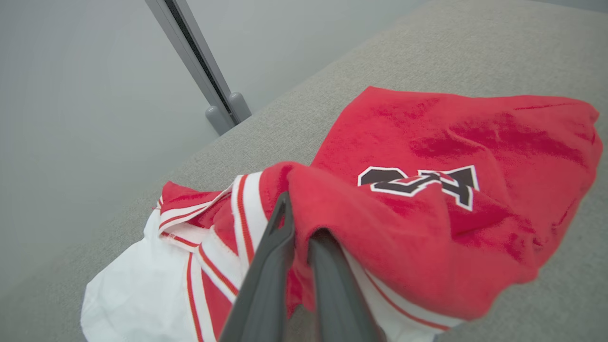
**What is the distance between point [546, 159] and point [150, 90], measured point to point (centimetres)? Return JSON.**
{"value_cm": 64.8}

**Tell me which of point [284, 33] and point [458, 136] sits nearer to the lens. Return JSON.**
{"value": "point [458, 136]"}

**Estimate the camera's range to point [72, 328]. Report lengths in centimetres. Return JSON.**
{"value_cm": 19.5}

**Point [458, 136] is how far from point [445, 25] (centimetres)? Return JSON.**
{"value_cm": 30.9}

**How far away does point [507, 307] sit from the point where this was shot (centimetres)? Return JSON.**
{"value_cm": 14.9}

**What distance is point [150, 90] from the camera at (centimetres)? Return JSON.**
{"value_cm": 49.9}

